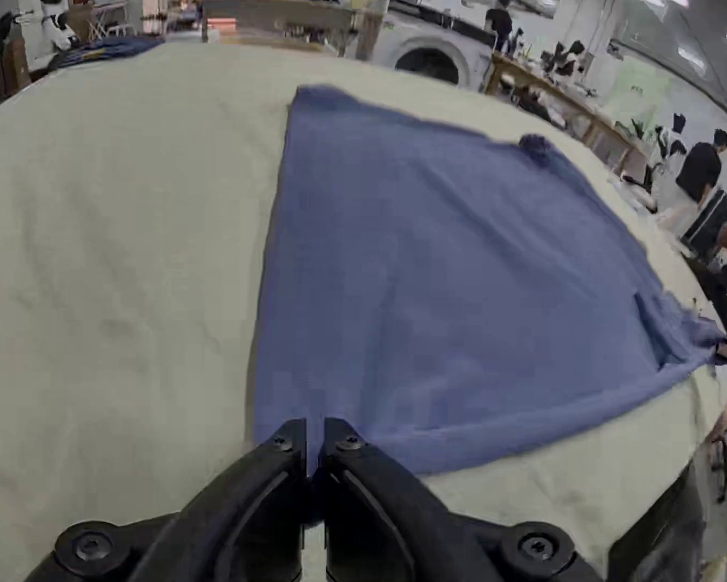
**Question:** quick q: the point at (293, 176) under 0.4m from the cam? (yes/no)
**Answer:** Yes.

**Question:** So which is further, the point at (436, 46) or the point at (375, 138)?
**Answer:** The point at (436, 46).

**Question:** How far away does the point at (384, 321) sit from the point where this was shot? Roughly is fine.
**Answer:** ~0.18m.

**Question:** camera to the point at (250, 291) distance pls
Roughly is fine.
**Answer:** ~0.17m.

